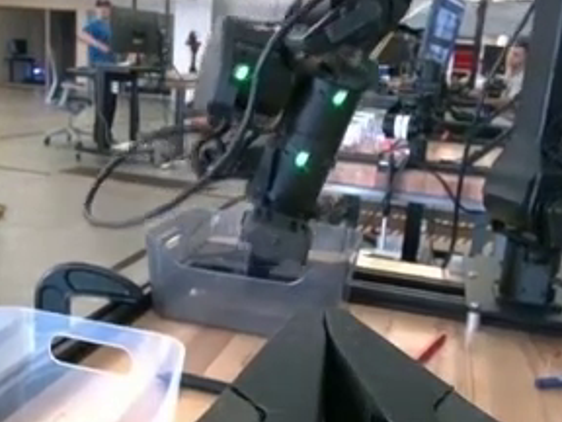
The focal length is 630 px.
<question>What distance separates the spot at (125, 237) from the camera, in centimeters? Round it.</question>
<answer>393</answer>
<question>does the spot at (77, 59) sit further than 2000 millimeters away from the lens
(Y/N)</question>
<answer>Y</answer>
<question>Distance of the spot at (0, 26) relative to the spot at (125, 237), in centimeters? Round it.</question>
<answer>276</answer>
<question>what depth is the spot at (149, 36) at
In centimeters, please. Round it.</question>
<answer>544</answer>
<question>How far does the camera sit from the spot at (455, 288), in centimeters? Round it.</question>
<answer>72</answer>
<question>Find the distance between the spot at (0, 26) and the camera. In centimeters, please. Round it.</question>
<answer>548</answer>
